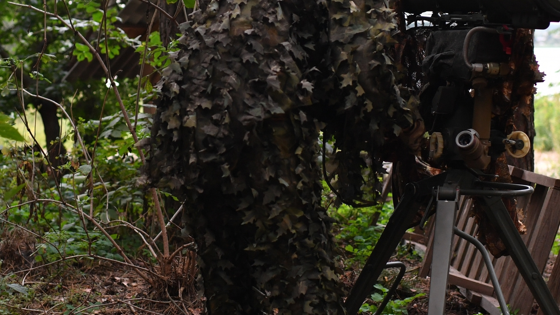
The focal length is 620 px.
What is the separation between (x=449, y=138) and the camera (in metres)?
2.52

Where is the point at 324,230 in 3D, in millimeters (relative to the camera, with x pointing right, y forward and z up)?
(167, 2324, -273)

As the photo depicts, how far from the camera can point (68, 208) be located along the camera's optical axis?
3.80 m

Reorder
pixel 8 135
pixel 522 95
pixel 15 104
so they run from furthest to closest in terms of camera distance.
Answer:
pixel 15 104 > pixel 522 95 > pixel 8 135

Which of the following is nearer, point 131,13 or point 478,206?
point 478,206

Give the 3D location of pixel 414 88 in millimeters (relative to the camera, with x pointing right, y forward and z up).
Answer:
(595, 2720, 306)

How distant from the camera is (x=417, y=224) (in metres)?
3.04

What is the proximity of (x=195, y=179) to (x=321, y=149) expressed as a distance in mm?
594

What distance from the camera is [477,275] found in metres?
3.72

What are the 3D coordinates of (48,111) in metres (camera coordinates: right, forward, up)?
(-3.38, 9.19, 0.67)

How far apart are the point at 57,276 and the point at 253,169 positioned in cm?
225

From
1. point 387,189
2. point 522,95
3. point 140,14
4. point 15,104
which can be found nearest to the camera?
point 522,95

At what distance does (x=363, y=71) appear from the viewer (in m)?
2.23

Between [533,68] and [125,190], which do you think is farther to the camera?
[125,190]

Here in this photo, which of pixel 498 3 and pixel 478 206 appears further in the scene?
pixel 478 206

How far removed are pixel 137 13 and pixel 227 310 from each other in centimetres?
518

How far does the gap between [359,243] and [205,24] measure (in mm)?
2537

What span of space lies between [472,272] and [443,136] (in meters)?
1.61

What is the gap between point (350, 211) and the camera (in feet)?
16.1

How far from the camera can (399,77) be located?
2.37 meters

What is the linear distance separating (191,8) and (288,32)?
2.25 metres

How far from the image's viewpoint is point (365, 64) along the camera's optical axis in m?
2.23

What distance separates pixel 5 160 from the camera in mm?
5499
